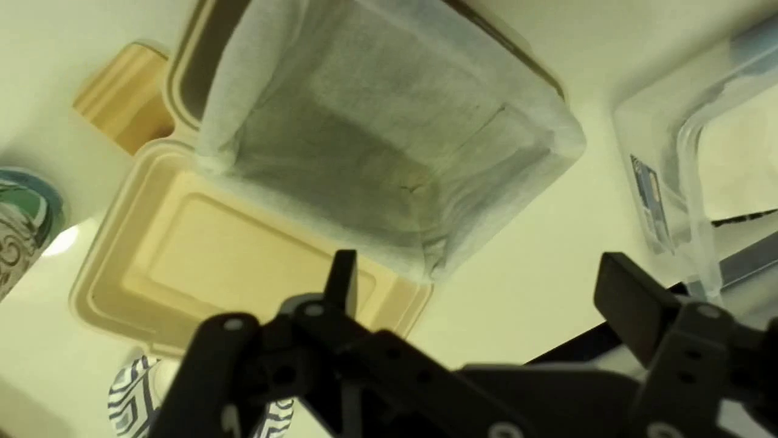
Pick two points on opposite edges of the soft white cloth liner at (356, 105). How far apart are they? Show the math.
Physical span: about 21.7 cm
Endpoints: (230, 40), (534, 197)
Span in the image = sqrt((534 - 230)^2 + (197 - 40)^2) = 342 px
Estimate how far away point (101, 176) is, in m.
0.33
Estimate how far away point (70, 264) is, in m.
0.35
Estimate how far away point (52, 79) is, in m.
0.30
